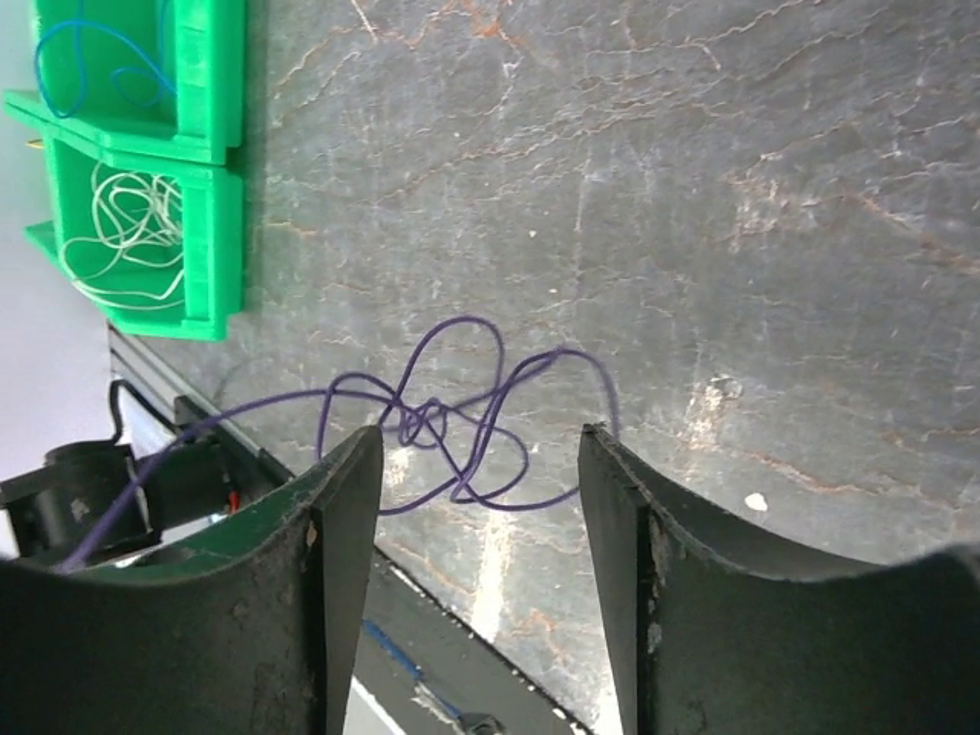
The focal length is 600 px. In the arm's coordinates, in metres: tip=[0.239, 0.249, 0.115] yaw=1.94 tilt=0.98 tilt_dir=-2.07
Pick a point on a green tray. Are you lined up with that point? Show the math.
Green tray: pixel (195, 123)
Where the gripper would land if lowered vertically: (671, 377)
Gap right in the image ≈ -0.295 m
Gap up in the image ≈ 0.124 m
Image right, in the arm's axes = (cos(yaw), sin(yaw)) = (cos(1.94), sin(1.94)) = (-0.361, 0.933)
Image up, in the arm's axes = (-sin(yaw), cos(yaw)) = (-0.933, -0.361)
Move = gap right × image right + gap up × image up = -0.295 × (-0.361, 0.933) + 0.124 × (-0.933, -0.361) = (-0.009, -0.320) m
Goal = tip + move = (0.239, 0.249) + (-0.009, -0.320) = (0.230, -0.071) m
Length of the move = √((-0.009)² + (-0.320)²) = 0.320 m
Lined up (within 0.02 m)? 0.320 ≥ 0.02, so no
